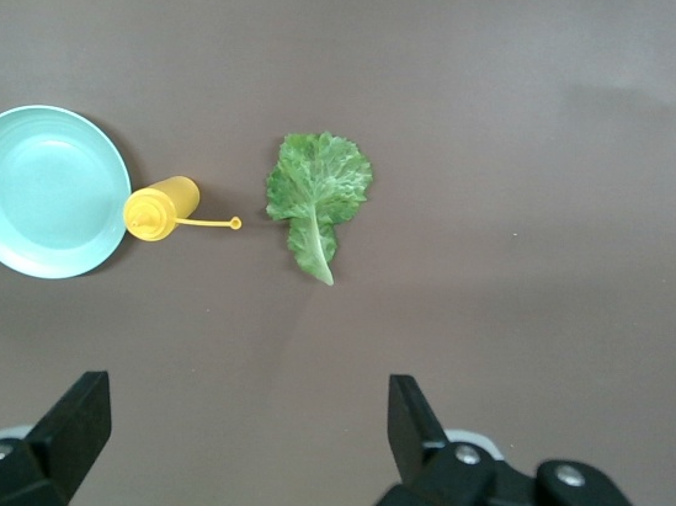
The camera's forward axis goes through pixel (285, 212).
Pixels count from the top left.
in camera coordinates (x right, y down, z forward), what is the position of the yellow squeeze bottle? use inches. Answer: (-4.3, -0.2, 16.3)
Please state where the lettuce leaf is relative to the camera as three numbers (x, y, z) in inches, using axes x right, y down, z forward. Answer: (1.5, -1.4, 21.3)
